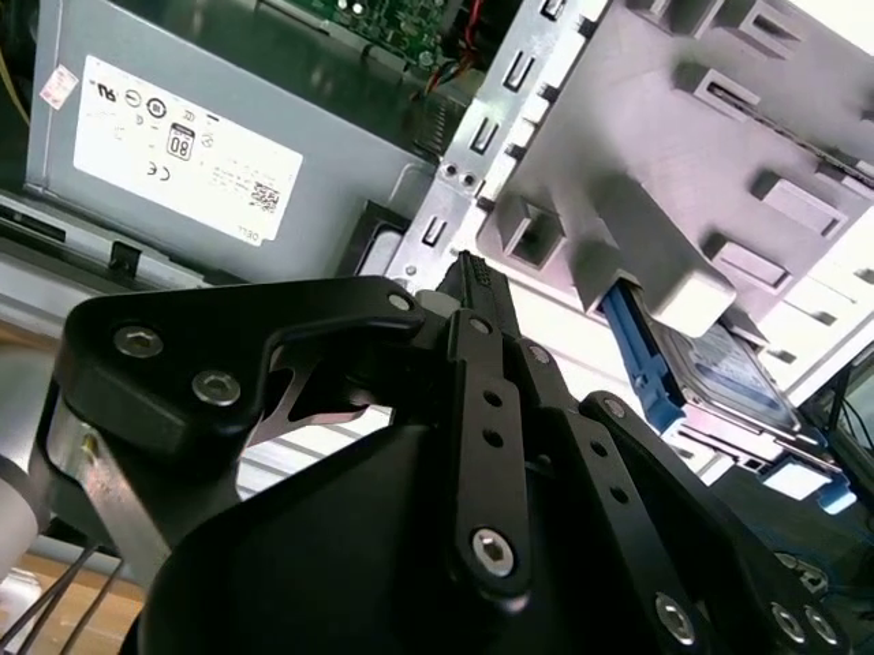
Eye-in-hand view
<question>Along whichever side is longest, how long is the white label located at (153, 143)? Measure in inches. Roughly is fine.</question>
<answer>It measures roughly 3 inches.</answer>
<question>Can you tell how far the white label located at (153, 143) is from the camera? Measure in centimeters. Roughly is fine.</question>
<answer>I'd say 19 centimeters.</answer>
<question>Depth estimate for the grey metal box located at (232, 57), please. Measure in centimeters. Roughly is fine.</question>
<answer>I'd estimate 18 centimeters.</answer>
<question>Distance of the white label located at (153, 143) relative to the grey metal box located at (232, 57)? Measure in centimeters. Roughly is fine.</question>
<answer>Approximately 4 centimeters.</answer>
